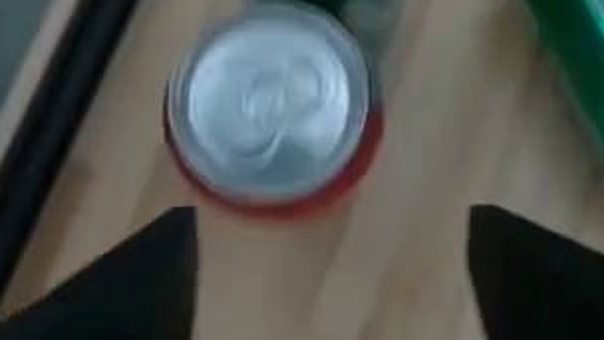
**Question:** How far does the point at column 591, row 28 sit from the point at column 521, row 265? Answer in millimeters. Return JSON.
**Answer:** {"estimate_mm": 180}

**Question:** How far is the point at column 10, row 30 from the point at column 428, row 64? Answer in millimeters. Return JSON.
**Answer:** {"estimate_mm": 1122}

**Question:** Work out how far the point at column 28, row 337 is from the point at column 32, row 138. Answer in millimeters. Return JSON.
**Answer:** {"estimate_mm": 241}

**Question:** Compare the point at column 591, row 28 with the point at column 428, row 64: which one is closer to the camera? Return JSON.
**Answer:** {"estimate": "point at column 591, row 28"}

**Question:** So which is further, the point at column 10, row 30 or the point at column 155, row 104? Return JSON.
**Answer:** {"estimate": "point at column 10, row 30"}

